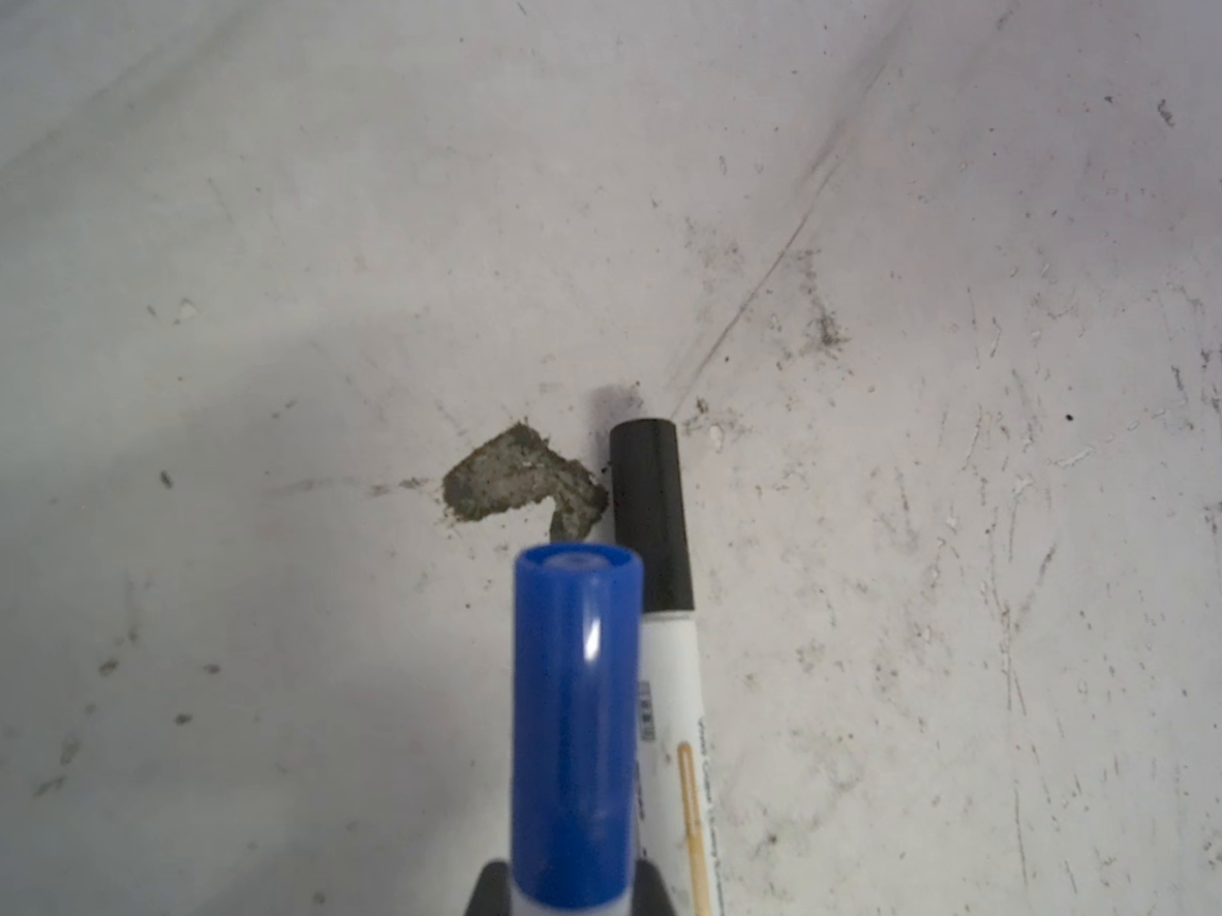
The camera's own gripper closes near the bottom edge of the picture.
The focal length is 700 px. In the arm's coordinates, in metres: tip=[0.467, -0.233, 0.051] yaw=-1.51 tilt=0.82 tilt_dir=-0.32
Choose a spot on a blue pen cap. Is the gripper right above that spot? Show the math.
Blue pen cap: at (574, 580)
Where the gripper would land: (509, 875)
Offset right in the image ≈ -0.013 m, after correcting for the viewing angle (in raw pixels, the point is right of the landing spot)
Offset up in the image ≈ 0.035 m
Image right, in the arm's axes = (cos(yaw), sin(yaw)) = (cos(-1.51), sin(-1.51)) = (0.061, -0.998)
Image up, in the arm's axes = (-sin(yaw), cos(yaw)) = (0.998, 0.061)
Move = offset right * image right + offset up * image up = -0.013 * (0.061, -0.998) + 0.035 * (0.998, 0.061) = (0.034, 0.015) m
Target = tip + move = (0.467, -0.233) + (0.034, 0.015) = (0.501, -0.218) m
Distance to move = sqrt(0.034^2 + 0.015^2) = 0.037 m
Lined up (within 0.02 m)? 0.037 >= 0.02, so no
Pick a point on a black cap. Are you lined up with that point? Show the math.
Black cap: at (649, 524)
Where the gripper would land: (509, 875)
Offset right in the image ≈ 0.021 m
Offset up in the image ≈ 0.056 m
Image right, in the arm's axes = (cos(yaw), sin(yaw)) = (cos(-1.51), sin(-1.51)) = (0.061, -0.998)
Image up, in the arm's axes = (-sin(yaw), cos(yaw)) = (0.998, 0.061)
Move = offset right * image right + offset up * image up = 0.021 * (0.061, -0.998) + 0.056 * (0.998, 0.061) = (0.057, -0.018) m
Target = tip + move = (0.467, -0.233) + (0.057, -0.018) = (0.524, -0.251) m
Distance to move = sqrt(0.057^2 + (-0.018)^2) = 0.060 m
Lined up (within 0.02 m)? 0.060 >= 0.02, so no
